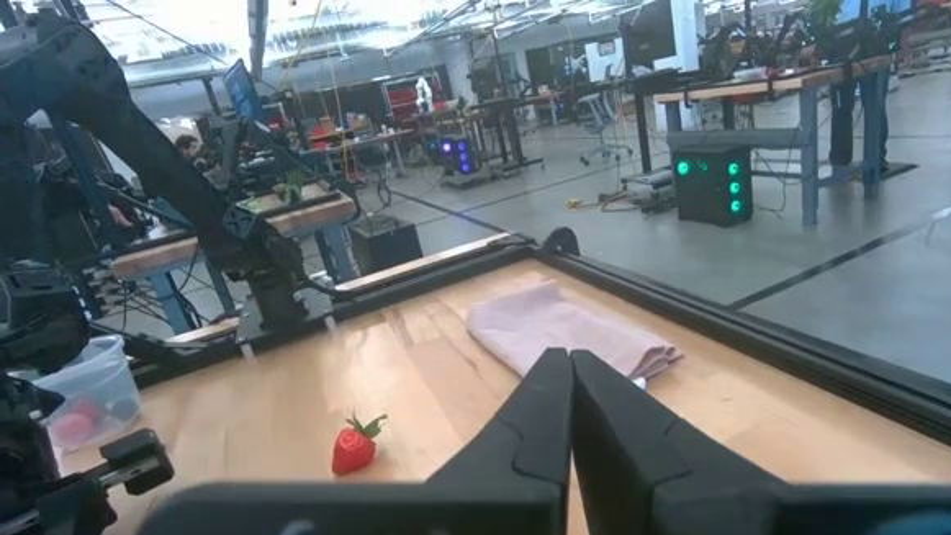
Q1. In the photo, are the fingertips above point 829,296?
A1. No.

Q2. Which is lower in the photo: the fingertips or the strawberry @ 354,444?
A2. The strawberry @ 354,444 is lower in the photo.

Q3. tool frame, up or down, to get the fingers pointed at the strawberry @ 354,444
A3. In gripper coordinates, the vertical direction toward the strawberry @ 354,444 is down.

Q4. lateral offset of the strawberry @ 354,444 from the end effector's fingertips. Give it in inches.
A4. Roughly 5.5 in to the left for the strawberry @ 354,444.

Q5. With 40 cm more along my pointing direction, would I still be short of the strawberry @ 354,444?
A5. No

